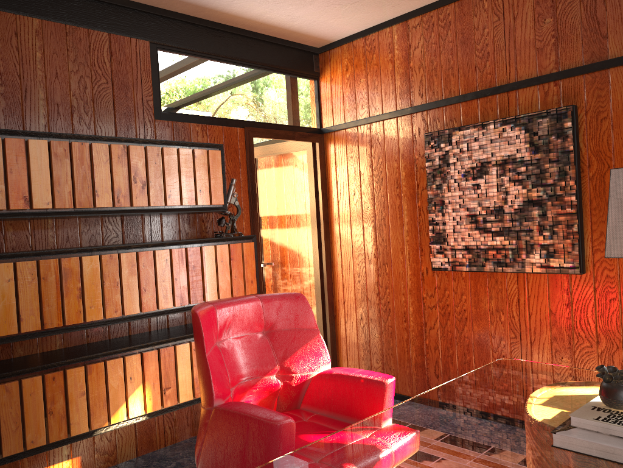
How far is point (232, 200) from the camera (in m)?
3.199
